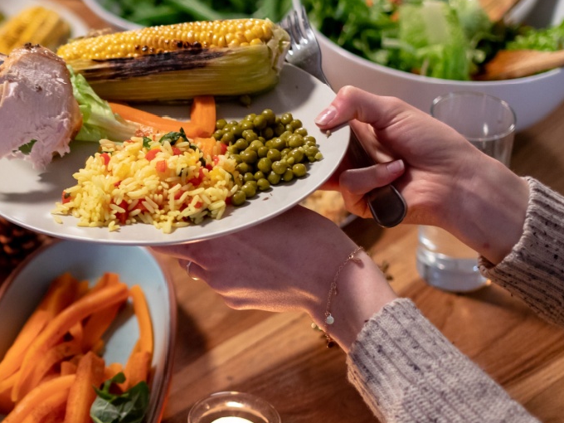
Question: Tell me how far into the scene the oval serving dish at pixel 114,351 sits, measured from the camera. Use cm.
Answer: 114.5 centimeters

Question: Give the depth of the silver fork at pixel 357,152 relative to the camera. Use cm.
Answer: 112.2 centimeters

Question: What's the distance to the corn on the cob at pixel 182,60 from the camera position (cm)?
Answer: 109.0 centimeters

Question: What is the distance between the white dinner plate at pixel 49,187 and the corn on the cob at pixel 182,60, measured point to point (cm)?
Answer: 13.6 centimeters

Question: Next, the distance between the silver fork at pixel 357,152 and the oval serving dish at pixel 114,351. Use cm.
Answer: 23.1 centimeters

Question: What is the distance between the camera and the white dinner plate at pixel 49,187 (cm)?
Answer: 105.2 centimeters

